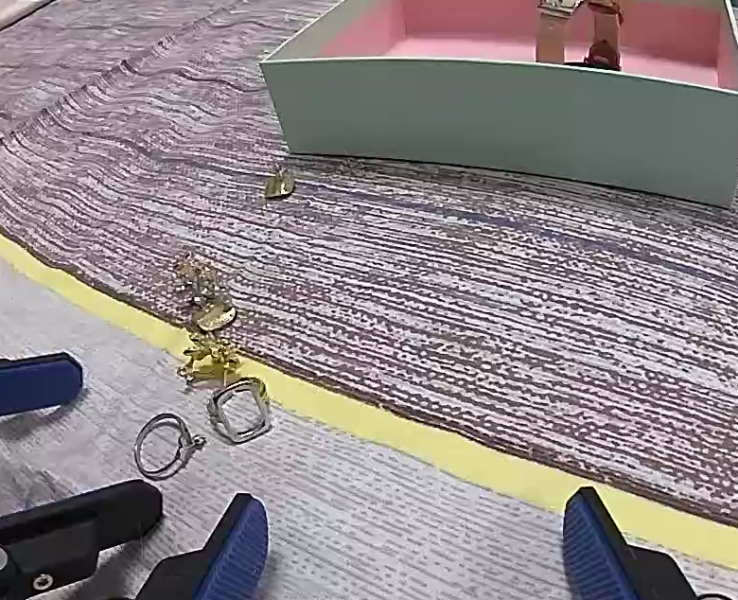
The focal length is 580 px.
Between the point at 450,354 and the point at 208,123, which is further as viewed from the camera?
the point at 208,123

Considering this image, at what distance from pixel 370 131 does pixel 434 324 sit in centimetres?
10.4

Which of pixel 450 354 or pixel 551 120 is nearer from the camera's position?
pixel 450 354

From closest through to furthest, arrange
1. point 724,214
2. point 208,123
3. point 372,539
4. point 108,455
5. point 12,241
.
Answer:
point 372,539 → point 108,455 → point 724,214 → point 12,241 → point 208,123

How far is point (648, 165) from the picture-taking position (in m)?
0.190

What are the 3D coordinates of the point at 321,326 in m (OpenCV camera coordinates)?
(-0.015, 0.008, 0.180)

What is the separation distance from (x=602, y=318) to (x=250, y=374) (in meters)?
0.106

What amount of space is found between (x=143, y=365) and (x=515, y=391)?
0.390ft

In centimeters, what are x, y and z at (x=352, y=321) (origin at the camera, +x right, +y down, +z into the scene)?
(-0.5, 0.6, 17.8)

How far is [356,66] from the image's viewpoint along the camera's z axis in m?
0.216

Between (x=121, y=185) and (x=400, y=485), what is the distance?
0.218 m

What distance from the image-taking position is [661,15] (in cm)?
26.3

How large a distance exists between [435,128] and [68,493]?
18.4 centimetres

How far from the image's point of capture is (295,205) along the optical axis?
0.234 m

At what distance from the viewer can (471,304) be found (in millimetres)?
174

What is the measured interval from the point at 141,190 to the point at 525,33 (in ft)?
0.758

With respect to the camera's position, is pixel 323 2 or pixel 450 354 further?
pixel 323 2

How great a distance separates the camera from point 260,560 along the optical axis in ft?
0.362

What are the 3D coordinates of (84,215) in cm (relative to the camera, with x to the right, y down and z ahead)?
(-14.0, -4.3, 26.0)

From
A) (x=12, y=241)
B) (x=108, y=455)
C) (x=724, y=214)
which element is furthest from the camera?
(x=12, y=241)

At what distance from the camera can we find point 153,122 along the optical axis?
0.311 metres

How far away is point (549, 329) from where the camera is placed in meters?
0.161

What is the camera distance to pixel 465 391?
153 millimetres
